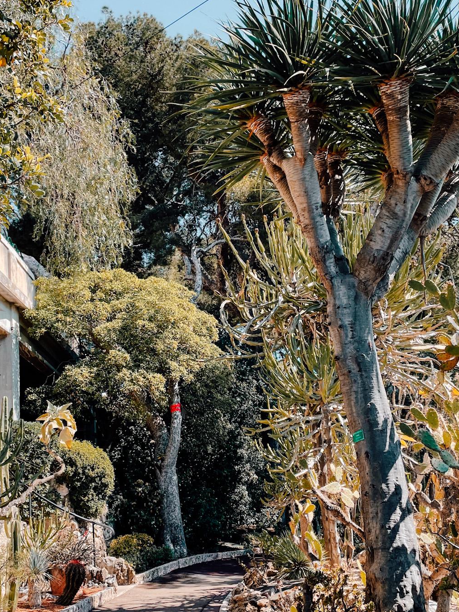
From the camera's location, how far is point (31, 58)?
246 inches

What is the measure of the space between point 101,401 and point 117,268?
3.69 m

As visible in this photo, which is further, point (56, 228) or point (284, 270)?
point (56, 228)

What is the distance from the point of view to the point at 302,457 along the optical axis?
8.18 m

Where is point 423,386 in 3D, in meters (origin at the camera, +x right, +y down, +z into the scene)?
(2.23, 0.94, 7.84)

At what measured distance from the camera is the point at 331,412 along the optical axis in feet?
27.8

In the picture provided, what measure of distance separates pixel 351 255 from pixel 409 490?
3.30 meters

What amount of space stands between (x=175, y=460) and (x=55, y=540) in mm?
7347

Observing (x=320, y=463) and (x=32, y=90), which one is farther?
(x=320, y=463)

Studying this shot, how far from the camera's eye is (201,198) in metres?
24.4

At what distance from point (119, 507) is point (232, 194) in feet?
34.0

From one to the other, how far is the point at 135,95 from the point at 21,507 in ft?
50.9

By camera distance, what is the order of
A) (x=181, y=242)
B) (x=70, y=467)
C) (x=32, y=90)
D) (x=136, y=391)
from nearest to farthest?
(x=32, y=90) < (x=70, y=467) < (x=136, y=391) < (x=181, y=242)

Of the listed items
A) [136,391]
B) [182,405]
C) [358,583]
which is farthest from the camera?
[182,405]

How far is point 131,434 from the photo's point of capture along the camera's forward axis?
65.3ft

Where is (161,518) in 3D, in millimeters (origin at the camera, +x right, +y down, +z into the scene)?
(-1990, 6197, 19204)

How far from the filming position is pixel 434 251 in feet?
28.6

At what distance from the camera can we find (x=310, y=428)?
364 inches

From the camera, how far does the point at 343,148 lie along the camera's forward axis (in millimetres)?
7334

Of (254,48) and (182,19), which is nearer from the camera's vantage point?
(254,48)

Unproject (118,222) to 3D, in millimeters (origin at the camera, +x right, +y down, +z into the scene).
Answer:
(-2787, -2073, 16781)

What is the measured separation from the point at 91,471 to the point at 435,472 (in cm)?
930

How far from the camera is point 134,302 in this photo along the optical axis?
16.8 m
